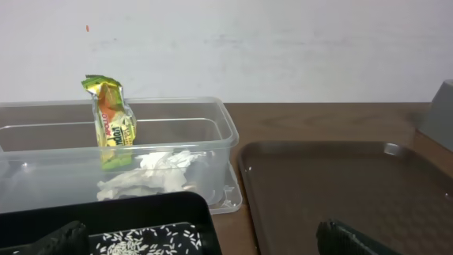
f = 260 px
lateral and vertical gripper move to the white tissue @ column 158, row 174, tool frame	4.8 cm left, then 8.5 cm down
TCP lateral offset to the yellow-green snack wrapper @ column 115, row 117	12.4 cm left
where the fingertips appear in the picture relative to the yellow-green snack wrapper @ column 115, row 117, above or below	below
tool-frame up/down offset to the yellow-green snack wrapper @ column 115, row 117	5.7 cm down
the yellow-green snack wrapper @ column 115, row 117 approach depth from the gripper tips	27.3 cm
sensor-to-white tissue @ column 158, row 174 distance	28.4 cm
